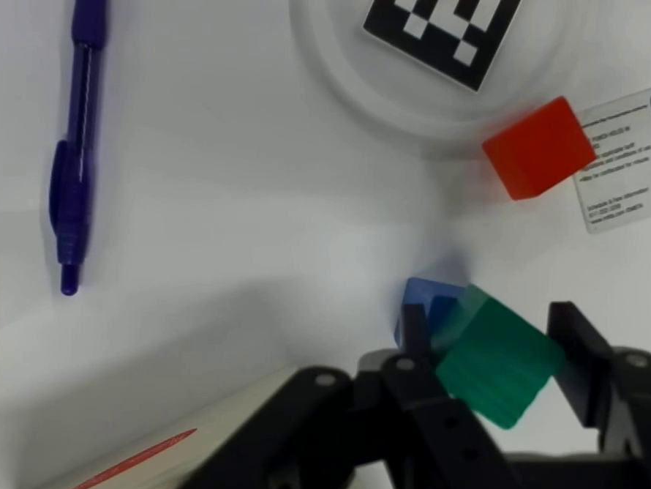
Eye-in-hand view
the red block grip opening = 1.5 inches
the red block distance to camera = 8.2 inches
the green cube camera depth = 5.9 inches
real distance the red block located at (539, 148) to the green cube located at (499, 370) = 3.9 inches
